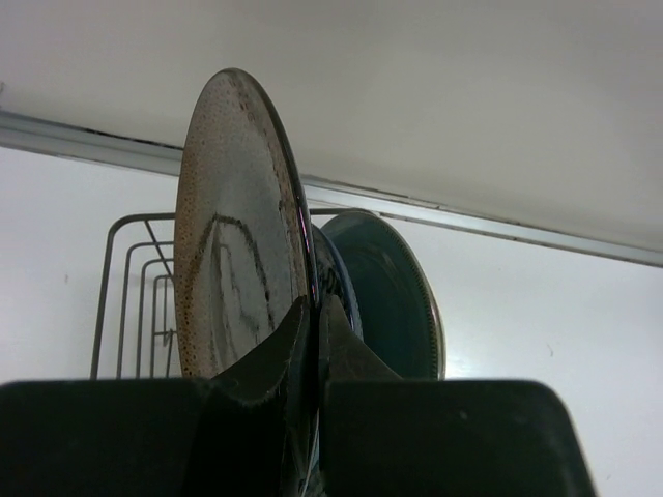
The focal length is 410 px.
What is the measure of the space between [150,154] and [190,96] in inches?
4.37

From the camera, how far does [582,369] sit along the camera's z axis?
50.1cm

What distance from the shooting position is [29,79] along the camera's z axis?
1.519 ft

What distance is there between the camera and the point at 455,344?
0.483m

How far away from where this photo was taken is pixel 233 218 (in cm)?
21.9

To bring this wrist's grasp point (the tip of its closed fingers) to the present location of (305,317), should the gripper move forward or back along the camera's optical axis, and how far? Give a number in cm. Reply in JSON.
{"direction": "back", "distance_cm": 3.0}

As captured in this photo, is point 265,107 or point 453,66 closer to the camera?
point 265,107

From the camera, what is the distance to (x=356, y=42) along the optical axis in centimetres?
39.3

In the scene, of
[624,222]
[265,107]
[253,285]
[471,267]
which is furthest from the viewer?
[624,222]

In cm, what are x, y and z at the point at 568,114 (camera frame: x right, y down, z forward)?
(25.6, -15.0, 44.3)

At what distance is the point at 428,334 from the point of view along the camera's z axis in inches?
9.78

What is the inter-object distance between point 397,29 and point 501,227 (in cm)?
33.0

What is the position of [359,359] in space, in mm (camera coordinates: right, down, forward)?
(6, 23, 87)

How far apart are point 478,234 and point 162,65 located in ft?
1.467

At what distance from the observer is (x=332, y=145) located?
0.518 meters

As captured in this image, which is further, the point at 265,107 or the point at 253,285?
the point at 253,285

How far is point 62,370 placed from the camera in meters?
0.392

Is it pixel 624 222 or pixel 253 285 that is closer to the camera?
pixel 253 285

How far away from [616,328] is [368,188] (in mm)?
381

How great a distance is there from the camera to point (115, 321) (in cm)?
42.2

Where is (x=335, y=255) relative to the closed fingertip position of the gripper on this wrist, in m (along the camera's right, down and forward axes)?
(0.006, -0.017, 0.116)

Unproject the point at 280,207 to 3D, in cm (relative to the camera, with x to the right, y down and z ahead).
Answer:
(-2.1, -1.8, 16.5)

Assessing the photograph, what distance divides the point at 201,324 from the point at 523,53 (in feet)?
1.238

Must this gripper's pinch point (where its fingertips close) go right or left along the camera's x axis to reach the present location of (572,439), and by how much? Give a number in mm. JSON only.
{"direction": "right", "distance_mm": 24}

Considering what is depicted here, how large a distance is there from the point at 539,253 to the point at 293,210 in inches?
20.92

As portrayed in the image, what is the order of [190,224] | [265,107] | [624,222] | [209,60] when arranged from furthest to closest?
[624,222]
[209,60]
[190,224]
[265,107]

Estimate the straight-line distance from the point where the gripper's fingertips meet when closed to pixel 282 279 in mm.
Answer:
29
